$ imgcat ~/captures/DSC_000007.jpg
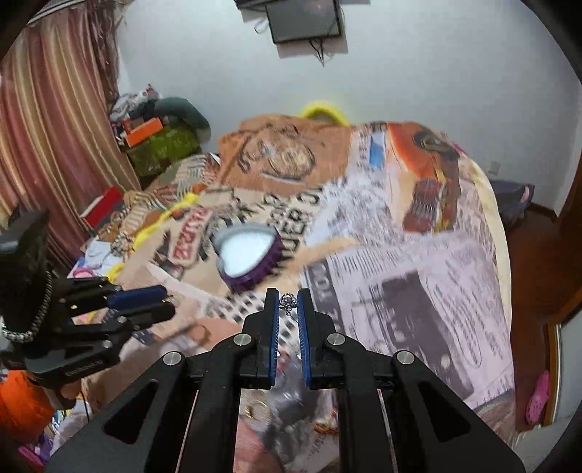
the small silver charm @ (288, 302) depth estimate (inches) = 4.8
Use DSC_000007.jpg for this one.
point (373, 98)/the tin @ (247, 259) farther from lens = point (373, 98)
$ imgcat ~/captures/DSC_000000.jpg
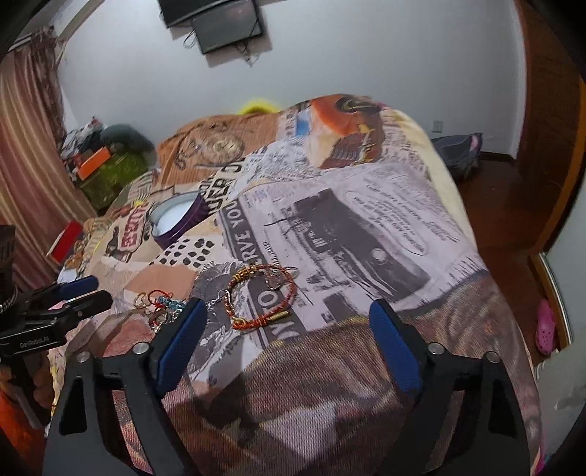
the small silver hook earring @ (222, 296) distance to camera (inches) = 6.9
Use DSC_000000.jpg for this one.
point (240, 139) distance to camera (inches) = 25.4
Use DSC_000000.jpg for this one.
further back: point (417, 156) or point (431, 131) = point (431, 131)
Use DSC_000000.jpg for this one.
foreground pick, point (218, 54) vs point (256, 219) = point (256, 219)
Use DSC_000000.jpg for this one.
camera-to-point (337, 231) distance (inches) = 8.9
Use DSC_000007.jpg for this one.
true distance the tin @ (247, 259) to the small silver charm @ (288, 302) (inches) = 7.4
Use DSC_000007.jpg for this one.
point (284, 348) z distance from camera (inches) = 7.7
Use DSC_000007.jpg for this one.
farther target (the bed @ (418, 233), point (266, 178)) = point (266, 178)
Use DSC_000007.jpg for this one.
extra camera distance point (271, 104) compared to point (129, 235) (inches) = 22.2
